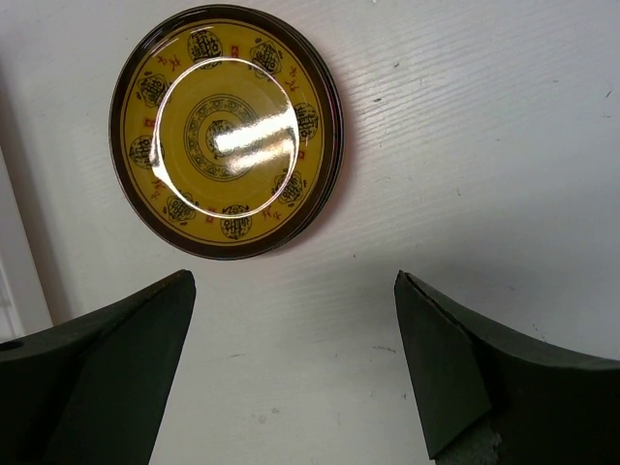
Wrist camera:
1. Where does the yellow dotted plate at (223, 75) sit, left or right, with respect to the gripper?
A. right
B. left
B. left
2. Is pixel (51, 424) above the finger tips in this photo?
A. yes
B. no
B. no
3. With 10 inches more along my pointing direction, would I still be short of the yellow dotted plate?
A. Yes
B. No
B. No
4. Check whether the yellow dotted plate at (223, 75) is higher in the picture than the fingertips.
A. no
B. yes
B. yes
